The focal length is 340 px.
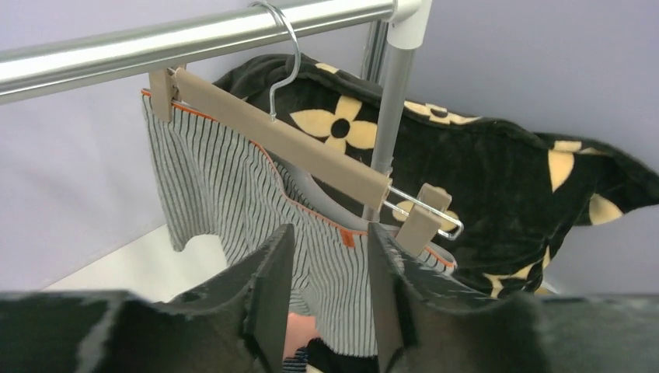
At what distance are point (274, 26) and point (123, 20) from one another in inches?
14.79

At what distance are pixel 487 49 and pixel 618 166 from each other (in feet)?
0.95

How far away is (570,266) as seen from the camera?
0.69m

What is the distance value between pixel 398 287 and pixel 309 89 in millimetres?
502

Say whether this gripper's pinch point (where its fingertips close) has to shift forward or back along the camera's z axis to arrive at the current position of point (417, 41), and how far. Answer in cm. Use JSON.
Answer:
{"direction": "forward", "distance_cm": 9.2}

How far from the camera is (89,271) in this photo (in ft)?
2.06

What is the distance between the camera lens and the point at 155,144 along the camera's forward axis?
0.33m

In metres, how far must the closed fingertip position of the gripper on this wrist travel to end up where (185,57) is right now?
0.11

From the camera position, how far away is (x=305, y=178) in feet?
0.88

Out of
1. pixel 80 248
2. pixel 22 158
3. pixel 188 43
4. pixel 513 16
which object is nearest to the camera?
pixel 188 43

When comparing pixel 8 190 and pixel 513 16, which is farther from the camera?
pixel 513 16

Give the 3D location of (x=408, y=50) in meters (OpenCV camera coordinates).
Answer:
(0.054, -0.101, 0.246)

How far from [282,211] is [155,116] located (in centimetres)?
14.9

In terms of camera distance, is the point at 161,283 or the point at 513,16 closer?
the point at 513,16

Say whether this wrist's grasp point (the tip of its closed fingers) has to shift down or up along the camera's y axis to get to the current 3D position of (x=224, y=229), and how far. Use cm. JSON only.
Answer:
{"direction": "down", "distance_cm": 2.9}

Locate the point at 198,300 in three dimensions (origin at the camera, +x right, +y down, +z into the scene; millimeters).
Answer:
(-29, 24, 71)

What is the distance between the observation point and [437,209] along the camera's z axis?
21.3 cm

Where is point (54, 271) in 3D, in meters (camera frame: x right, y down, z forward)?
(-0.505, 0.152, 0.599)

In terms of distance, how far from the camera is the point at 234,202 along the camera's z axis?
0.34 meters

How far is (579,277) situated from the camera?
68.9 cm

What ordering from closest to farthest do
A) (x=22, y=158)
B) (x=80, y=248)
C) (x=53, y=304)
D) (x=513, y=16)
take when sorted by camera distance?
1. (x=53, y=304)
2. (x=22, y=158)
3. (x=513, y=16)
4. (x=80, y=248)

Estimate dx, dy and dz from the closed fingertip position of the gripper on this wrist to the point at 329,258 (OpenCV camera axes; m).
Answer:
(-0.002, 0.044, 0.146)

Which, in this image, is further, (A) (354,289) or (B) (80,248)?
(B) (80,248)

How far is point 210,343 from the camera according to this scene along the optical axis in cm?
5.3

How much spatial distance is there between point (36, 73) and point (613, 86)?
663mm

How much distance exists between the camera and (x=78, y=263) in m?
0.62

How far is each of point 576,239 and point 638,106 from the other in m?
0.28
